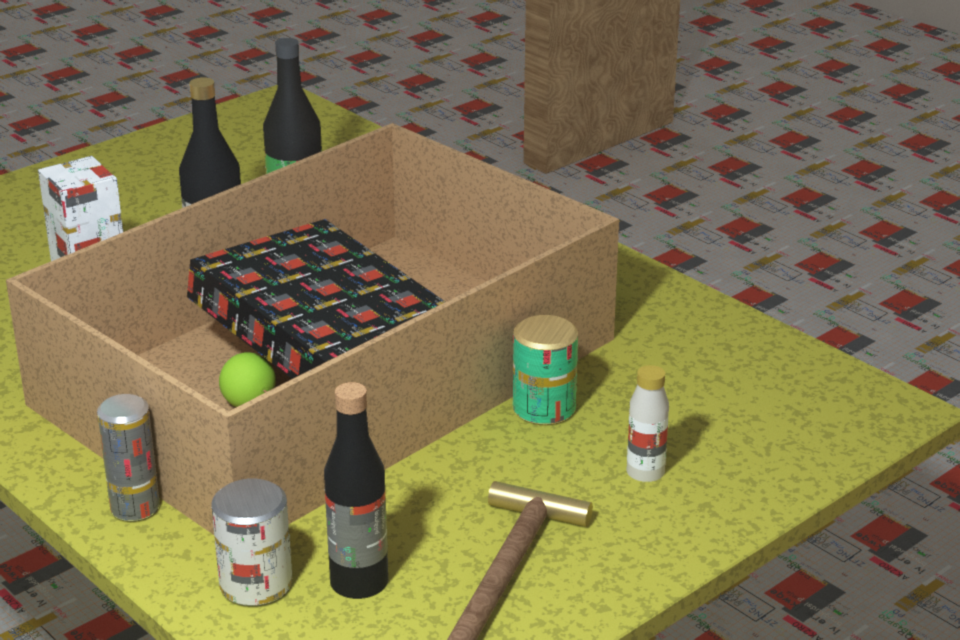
Question: How far is the hammer seen at (515,546) from the can seen at (128,457)?
Answer: Around 0.41 m.

Question: The spot at pixel (538,243) from the bottle seen at (648,426), distance?
Answer: Estimated: 0.40 m.

Question: Please tell me whether the spot at pixel (398,240) or the bottle seen at (648,426) is farther from the camera.
Answer: That would be the spot at pixel (398,240).

Question: How far are the spot at pixel (836,141) and the spot at pixel (366,373) from each other?
Answer: The distance is about 2.68 m.

Question: At what distance from the camera does the hammer seen at (515,546) appear?
Answer: 1.82 m.

Question: How far off is the can seen at (128,457) from whoever took this picture?
Answer: The depth is 1.84 m.

